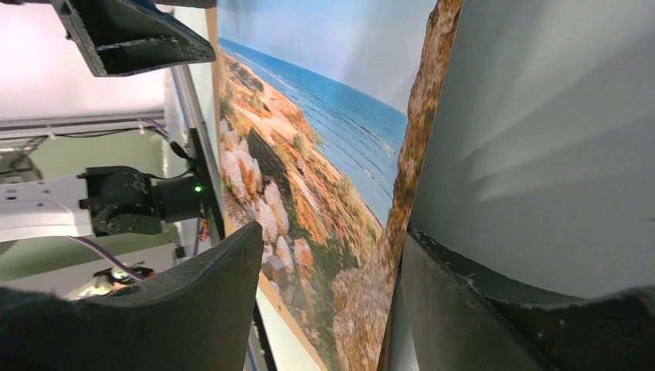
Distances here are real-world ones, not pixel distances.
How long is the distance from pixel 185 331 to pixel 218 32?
318mm

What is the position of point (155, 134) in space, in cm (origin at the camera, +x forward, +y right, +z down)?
(78.9, -41.8, -12.5)

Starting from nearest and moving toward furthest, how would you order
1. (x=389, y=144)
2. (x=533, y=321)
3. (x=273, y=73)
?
(x=533, y=321) < (x=389, y=144) < (x=273, y=73)

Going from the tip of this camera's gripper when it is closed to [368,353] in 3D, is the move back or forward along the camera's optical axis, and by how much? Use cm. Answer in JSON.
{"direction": "forward", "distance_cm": 3.5}

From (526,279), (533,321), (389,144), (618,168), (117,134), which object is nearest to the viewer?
(533,321)

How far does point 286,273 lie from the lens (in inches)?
10.65

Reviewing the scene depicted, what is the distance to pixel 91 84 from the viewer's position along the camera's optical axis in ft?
2.08

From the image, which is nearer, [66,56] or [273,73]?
[273,73]

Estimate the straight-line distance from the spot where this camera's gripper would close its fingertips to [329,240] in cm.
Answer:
5.6

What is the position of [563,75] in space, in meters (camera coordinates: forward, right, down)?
(0.086, 0.061, -0.029)

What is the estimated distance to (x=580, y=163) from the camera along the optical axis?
8.6cm

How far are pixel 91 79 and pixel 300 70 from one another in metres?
0.62

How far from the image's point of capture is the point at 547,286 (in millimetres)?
99

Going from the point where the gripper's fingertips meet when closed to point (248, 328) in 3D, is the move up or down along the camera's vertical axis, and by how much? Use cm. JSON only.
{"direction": "down", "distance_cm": 3.5}

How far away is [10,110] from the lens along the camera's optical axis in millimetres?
619

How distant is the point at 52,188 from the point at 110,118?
41.2 centimetres

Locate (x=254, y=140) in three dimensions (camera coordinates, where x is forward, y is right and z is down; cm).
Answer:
(28.6, -6.5, -4.0)

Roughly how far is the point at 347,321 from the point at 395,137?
0.12 meters

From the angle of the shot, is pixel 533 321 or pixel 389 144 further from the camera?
pixel 389 144

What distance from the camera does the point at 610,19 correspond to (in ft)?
0.25

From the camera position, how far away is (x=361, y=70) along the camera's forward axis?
152 millimetres

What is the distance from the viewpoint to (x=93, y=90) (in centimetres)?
64.8

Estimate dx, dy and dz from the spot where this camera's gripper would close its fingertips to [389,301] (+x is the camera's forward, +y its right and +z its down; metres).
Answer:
(0.010, 0.029, 0.038)

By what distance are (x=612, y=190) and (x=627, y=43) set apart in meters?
0.03

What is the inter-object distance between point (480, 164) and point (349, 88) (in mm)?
77

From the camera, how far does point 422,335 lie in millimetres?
107
